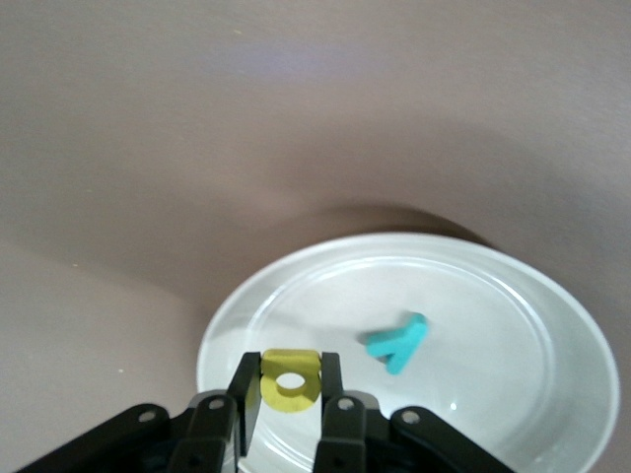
Prompt: Tell me the distance between the camera and pixel (170, 209).
Response: 18.3 cm

Prompt: For pixel (571, 304) and pixel (152, 414), which is farther from the camera?
Response: pixel (571, 304)

Prompt: Of pixel (549, 222) and pixel (451, 446), which is a longer way from the camera?
Response: pixel (549, 222)

Prompt: Could you estimate how far pixel (67, 31) is from the camera?
Response: 15.4 cm

Prompt: Could you work out the distance between pixel (170, 209) and pixel (571, 304)?
Response: 18.1 cm

Prompt: Estimate how far from the lens pixel (260, 391) is.
Response: 15.1 cm

